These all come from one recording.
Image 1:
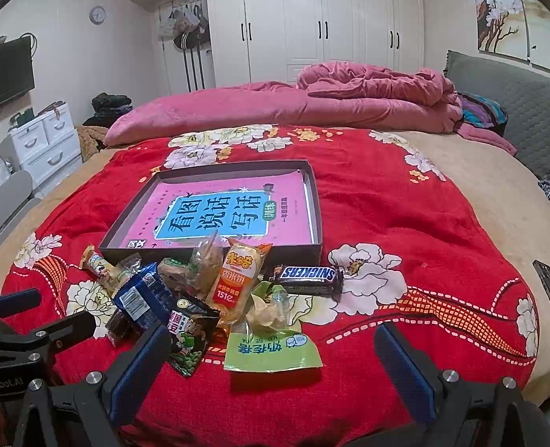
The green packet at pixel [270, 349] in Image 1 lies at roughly 18.8 cm from the camera.
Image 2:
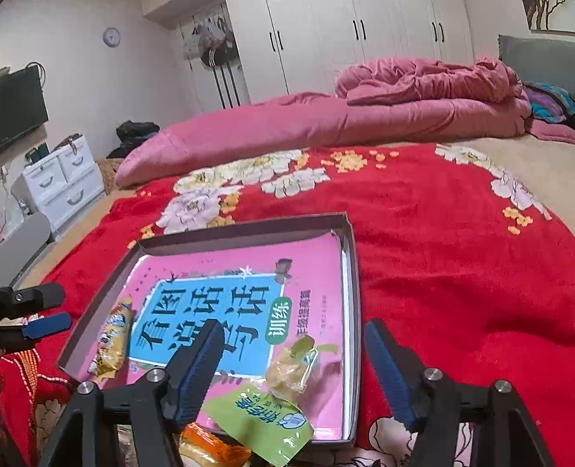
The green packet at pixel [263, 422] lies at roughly 11.9 cm from the camera.
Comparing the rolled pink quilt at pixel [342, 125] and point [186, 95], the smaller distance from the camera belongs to the rolled pink quilt at pixel [342, 125].
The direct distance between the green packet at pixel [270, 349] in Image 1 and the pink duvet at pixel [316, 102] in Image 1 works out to 76.7 cm.
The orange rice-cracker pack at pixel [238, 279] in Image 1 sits 22.4 cm from the camera.
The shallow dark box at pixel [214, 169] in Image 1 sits 45.7 cm from the camera.
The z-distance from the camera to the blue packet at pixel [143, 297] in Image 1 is 20.6 cm.
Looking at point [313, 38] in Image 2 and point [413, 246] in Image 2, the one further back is point [313, 38] in Image 2.
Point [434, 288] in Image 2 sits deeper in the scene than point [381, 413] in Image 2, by 6.2 cm.
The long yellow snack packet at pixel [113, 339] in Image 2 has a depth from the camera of 20.1 cm.
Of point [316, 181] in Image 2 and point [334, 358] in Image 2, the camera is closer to point [334, 358] in Image 2.
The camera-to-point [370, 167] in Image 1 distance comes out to 44.9 cm.
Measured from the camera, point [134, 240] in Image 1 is 33.3 cm away.
